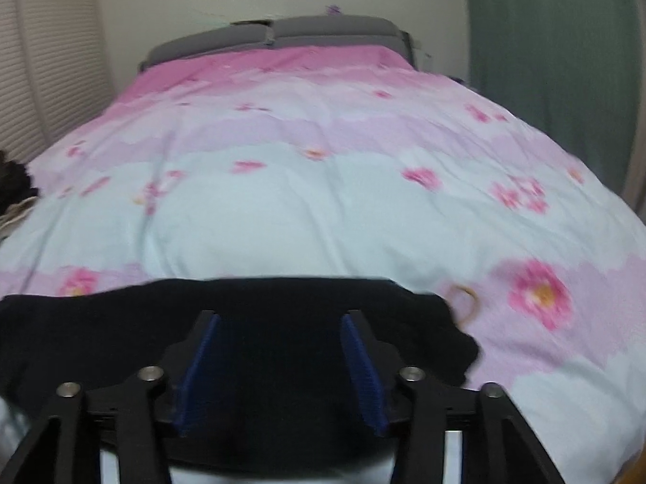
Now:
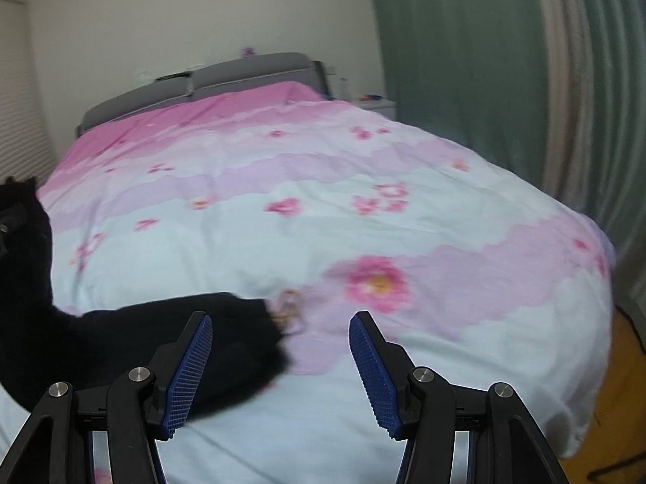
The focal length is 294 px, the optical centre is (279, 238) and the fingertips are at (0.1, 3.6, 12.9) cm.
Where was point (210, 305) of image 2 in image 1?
[379, 300]
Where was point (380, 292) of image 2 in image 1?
[545, 304]
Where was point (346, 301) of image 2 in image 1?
[512, 309]
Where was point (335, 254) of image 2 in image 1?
[502, 250]
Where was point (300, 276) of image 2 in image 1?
[465, 270]
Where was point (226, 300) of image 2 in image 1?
[395, 293]
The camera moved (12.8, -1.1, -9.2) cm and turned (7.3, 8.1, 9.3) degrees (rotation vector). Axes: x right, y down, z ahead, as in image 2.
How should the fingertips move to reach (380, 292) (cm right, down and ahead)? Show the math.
In image 1: (545, 304)
Lens distortion: too large to triangulate
Estimated depth ~ 31.5 cm
Right of the camera ~ 11.4 cm
Down from the camera ~ 6.1 cm
From the fingertips = (right, down, depth) - fingertips = (11.4, 6.1, 31.5) - (0.1, 3.6, 12.9) = (11.3, 2.5, 18.6) cm
Is that point where the fingertips would close? no
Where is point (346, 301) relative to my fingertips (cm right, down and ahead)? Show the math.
In image 1: (512, 309)
Lens distortion: too large to triangulate
Estimated depth ~ 32.8 cm
Right of the camera ~ 7.7 cm
Down from the camera ~ 7.2 cm
From the fingertips = (right, down, depth) - fingertips = (7.7, 7.2, 32.8) - (0.1, 3.6, 12.9) = (7.6, 3.6, 19.9) cm
Is that point where the fingertips would close? no
